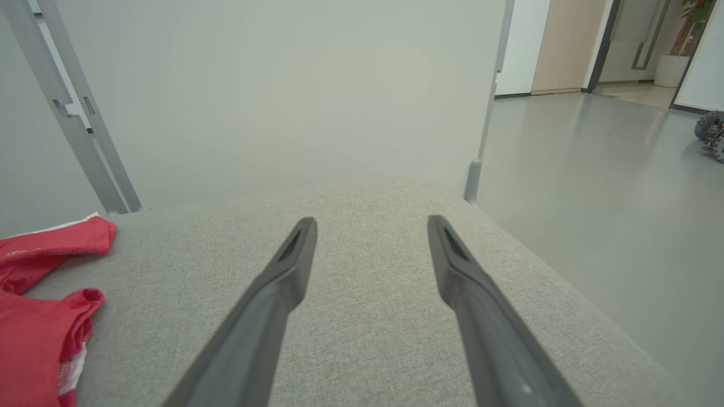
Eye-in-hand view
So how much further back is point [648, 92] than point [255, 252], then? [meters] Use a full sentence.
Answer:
The additional distance from the camera to point [648, 92], beyond point [255, 252], is 3.06 m.
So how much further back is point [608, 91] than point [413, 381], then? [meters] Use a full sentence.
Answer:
The additional distance from the camera to point [608, 91], beyond point [413, 381], is 3.30 m.
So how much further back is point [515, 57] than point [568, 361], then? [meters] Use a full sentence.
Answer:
The additional distance from the camera to point [515, 57], beyond point [568, 361], is 3.09 m.
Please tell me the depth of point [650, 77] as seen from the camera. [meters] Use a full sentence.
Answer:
Along the camera's viewing axis, point [650, 77] is 3.75 m out.
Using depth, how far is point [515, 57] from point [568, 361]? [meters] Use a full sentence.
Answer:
A string stretched from point [515, 57] to point [568, 361] would measure 3.97 m.
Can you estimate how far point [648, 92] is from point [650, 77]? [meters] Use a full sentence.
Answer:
The distance separating point [650, 77] and point [648, 92] is roughly 0.71 m.
